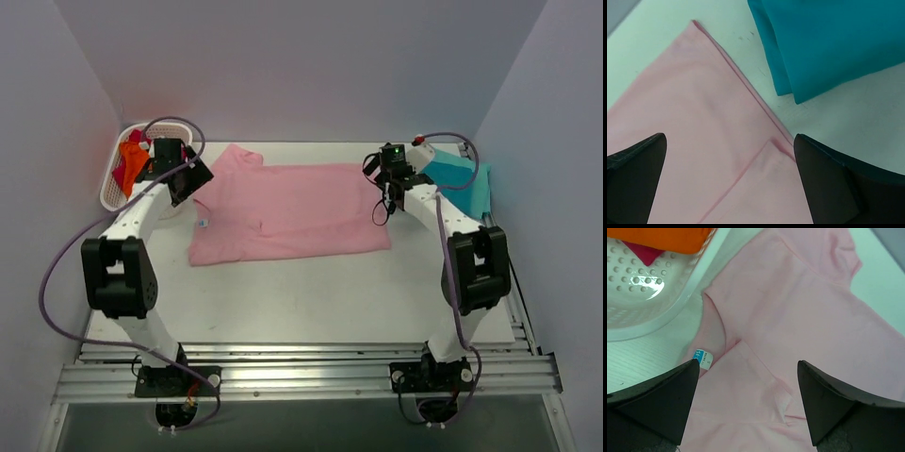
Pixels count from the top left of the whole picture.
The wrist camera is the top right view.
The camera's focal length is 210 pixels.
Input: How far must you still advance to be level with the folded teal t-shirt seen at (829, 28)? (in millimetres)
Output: About 105 millimetres.
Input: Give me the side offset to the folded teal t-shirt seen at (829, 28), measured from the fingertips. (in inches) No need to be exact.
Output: Right 4 inches.
